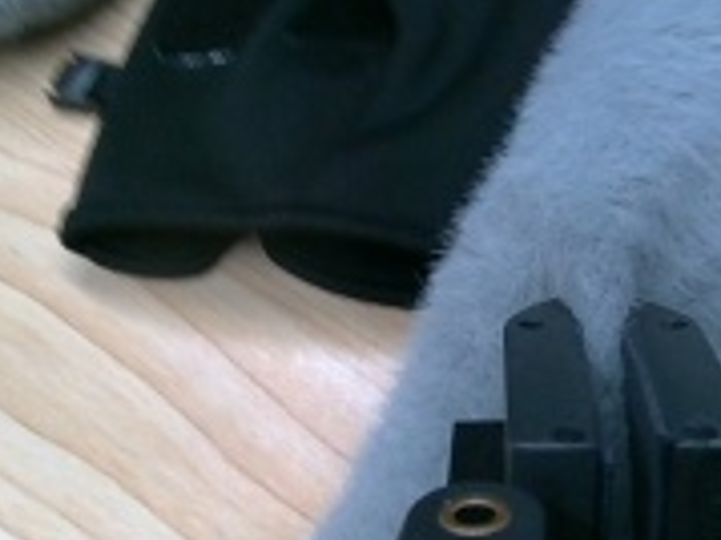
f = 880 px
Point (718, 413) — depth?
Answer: Around 75 mm.
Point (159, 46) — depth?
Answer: Around 199 mm.
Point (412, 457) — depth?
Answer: Around 126 mm.
